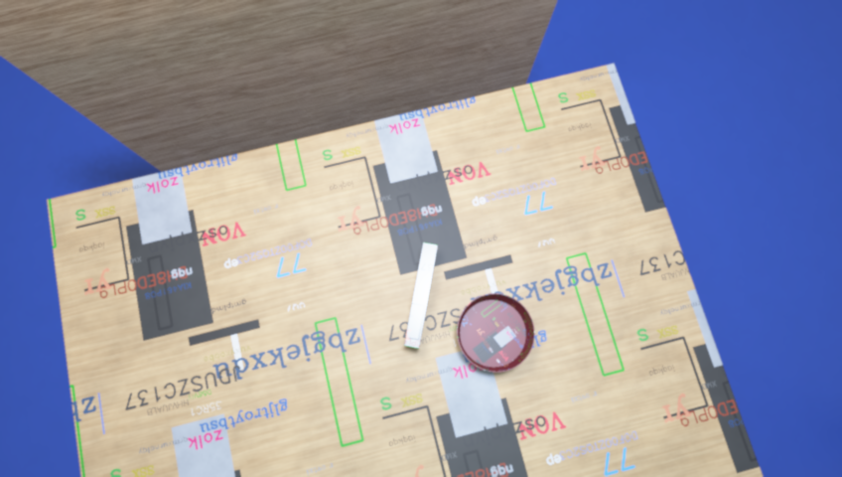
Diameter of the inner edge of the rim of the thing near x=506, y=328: 4.2 in
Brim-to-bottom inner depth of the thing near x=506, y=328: 1.3 in
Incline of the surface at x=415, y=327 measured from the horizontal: 0 deg
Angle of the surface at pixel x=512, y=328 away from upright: 90 deg
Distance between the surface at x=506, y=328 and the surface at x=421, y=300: 5.2 in
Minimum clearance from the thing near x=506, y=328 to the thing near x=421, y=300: 1.8 in
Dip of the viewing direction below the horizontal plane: 78 deg
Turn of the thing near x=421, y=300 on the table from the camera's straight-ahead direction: 11 deg
